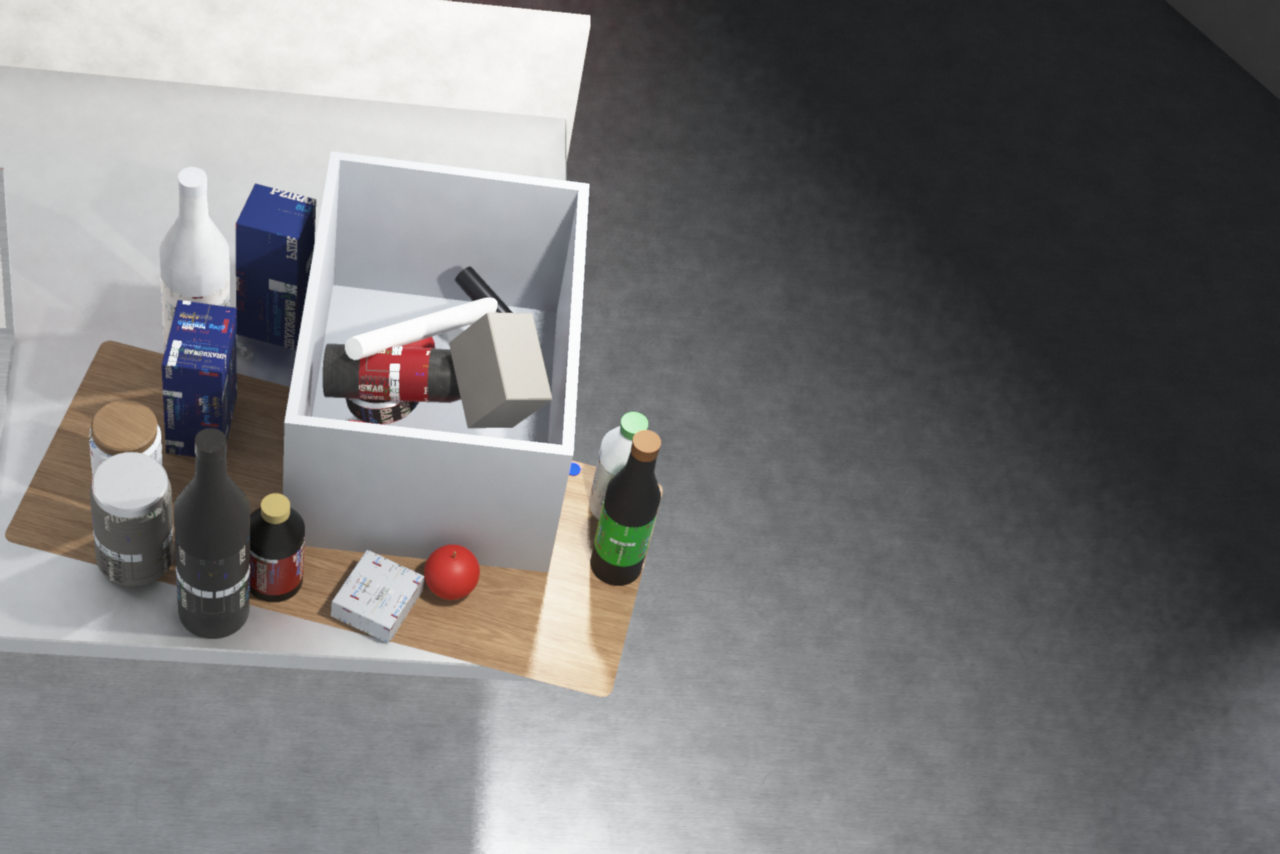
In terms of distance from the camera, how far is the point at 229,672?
2984mm

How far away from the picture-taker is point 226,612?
2.170 m

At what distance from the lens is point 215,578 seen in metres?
2.113

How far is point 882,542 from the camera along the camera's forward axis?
3.309m

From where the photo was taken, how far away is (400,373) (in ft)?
7.368

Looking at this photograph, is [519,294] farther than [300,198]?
Yes

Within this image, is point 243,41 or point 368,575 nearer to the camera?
point 368,575

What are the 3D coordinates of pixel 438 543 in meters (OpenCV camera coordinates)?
(-0.224, 0.129, 2.283)

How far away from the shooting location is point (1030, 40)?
4147 mm

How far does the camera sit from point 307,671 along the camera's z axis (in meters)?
3.005

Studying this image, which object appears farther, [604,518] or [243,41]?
[243,41]

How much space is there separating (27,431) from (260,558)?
0.357 meters

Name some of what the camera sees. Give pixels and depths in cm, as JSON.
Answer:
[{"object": "bottle", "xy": [276, 550], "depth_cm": 216.7}]

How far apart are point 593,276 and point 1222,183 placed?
128.6 centimetres

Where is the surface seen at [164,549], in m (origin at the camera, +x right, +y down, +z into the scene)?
(-0.510, 0.131, 2.203)

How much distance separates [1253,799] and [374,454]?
1.632m

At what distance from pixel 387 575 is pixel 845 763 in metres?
1.041

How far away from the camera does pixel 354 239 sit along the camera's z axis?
8.094 ft
